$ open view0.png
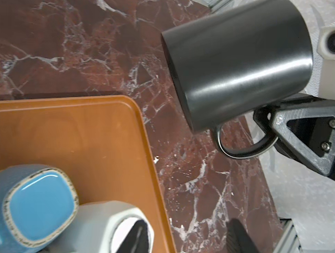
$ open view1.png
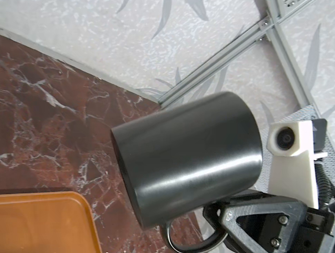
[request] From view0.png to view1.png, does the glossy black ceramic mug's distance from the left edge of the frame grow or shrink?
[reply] shrink
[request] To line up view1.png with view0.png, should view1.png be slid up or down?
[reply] up
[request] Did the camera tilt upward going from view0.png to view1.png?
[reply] yes
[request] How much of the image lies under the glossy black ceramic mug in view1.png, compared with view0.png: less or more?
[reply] less
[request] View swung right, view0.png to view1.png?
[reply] yes
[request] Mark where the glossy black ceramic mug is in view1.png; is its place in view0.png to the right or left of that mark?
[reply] right
